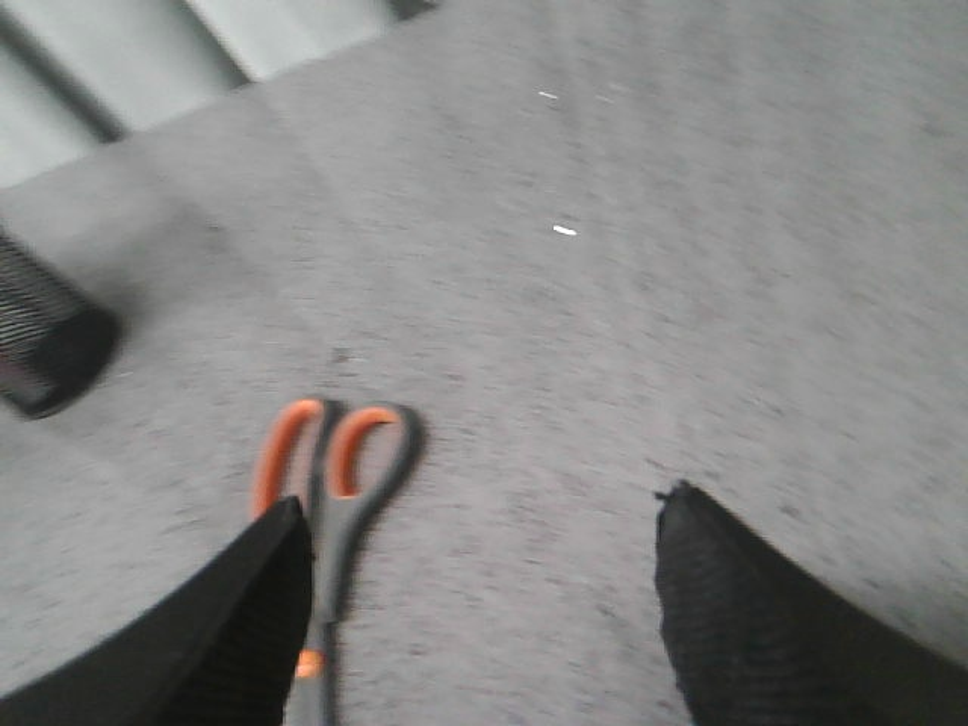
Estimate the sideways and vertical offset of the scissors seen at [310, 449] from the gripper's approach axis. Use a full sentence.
The sideways and vertical offset from the gripper's axis to the scissors seen at [310, 449] is 7.8cm to the left and 8.9cm down.

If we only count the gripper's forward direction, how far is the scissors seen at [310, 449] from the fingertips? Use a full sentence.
The forward distance from the fingertips along the approach axis to the scissors seen at [310, 449] is 19.7cm.

